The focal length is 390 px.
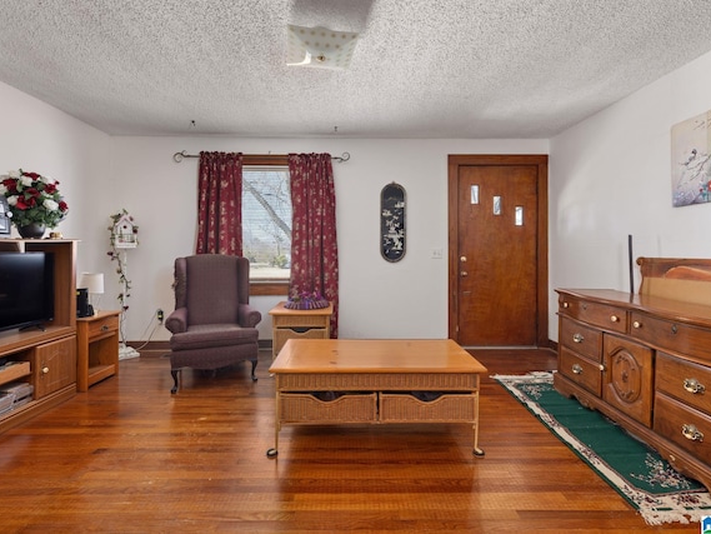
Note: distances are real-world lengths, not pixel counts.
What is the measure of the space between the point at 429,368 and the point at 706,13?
2.46 metres

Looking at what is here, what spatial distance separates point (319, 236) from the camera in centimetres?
436

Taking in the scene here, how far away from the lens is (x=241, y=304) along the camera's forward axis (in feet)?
12.7

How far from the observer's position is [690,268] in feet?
8.71

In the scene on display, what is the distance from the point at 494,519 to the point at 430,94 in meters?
2.95

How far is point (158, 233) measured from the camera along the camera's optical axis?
4346mm

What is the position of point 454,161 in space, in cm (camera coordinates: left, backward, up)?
(-114, -452, 122)

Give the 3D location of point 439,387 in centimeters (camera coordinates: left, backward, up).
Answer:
(-47, -218, -67)

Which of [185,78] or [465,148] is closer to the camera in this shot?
[185,78]

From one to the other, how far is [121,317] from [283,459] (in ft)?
10.2

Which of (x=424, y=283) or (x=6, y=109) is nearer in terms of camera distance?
(x=6, y=109)

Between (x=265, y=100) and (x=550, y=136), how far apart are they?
323cm

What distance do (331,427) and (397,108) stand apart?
2.74 m

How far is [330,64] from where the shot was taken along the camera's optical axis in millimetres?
2476

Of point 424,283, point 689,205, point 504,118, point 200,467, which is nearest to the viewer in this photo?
point 200,467

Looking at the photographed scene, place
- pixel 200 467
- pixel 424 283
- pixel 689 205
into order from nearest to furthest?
pixel 200 467 < pixel 689 205 < pixel 424 283

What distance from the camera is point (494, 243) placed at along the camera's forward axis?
4.55 metres

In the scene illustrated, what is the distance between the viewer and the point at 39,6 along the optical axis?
2068mm

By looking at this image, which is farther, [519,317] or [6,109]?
[519,317]

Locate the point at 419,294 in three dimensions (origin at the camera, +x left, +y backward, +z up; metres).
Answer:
(-0.74, -4.53, -0.32)

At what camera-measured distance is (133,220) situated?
168 inches

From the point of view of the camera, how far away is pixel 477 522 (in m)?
1.68

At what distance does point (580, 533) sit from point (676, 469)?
2.65 ft
